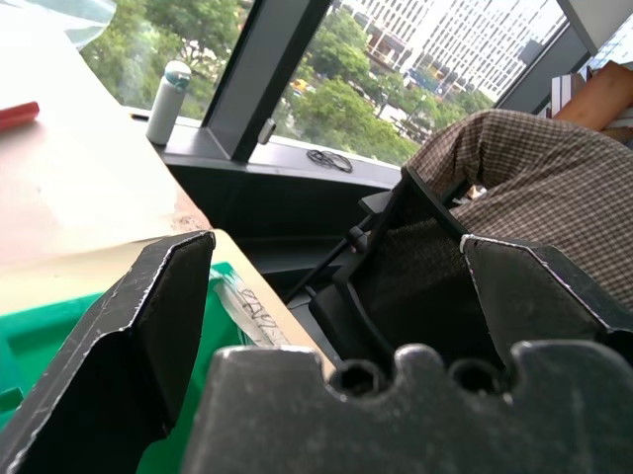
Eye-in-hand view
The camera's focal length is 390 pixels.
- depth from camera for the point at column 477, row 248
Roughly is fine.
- About 97 mm
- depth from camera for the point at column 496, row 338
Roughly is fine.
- About 87 mm
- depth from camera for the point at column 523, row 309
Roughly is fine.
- About 76 mm
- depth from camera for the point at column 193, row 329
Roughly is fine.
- About 82 mm
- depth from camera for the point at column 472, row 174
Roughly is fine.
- About 800 mm
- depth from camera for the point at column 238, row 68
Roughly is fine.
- About 1030 mm
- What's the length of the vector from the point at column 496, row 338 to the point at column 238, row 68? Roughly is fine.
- About 1078 mm
